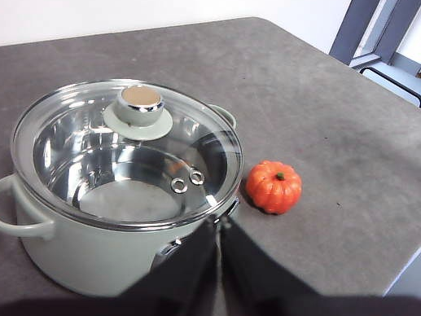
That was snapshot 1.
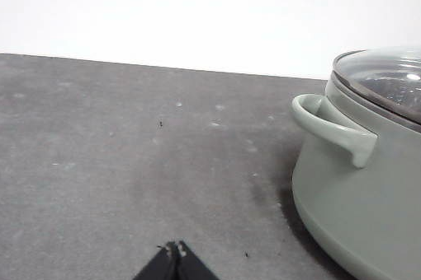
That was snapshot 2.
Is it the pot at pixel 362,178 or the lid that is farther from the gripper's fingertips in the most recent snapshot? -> the lid
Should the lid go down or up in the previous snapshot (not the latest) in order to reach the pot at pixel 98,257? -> down
